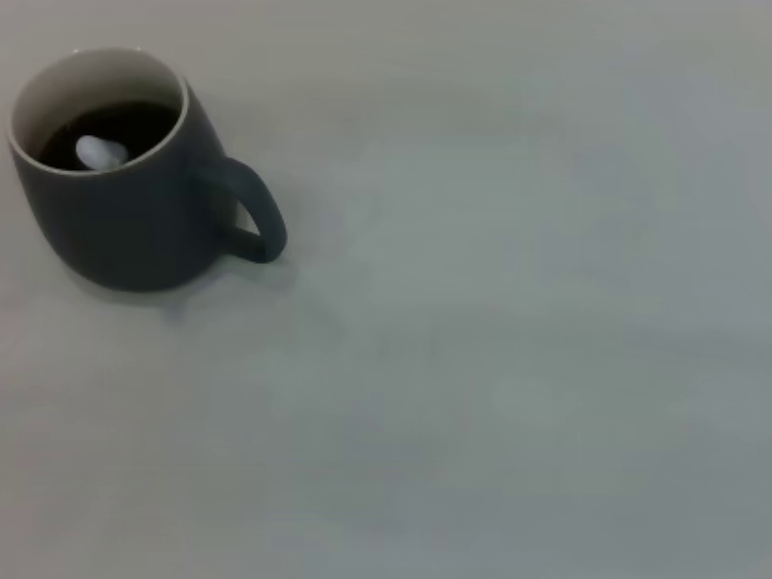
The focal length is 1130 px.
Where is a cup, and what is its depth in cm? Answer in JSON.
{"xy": [145, 225], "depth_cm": 52.5}
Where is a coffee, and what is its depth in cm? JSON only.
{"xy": [138, 125], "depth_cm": 54.5}
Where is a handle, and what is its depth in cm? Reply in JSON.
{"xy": [229, 175], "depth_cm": 52.3}
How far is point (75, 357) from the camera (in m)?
0.55
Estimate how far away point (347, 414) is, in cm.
53.2
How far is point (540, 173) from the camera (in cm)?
60.7
